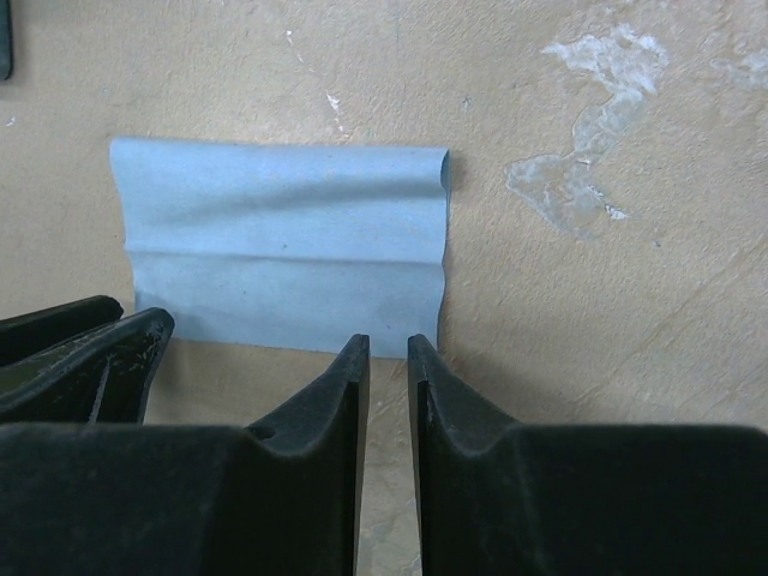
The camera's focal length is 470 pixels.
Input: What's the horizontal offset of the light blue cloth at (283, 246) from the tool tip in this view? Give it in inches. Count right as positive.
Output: -1.6
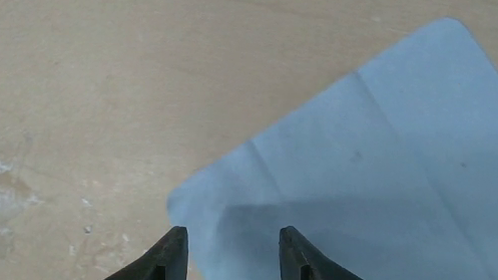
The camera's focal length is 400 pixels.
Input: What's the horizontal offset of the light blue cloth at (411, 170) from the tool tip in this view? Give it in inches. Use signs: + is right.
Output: 2.7
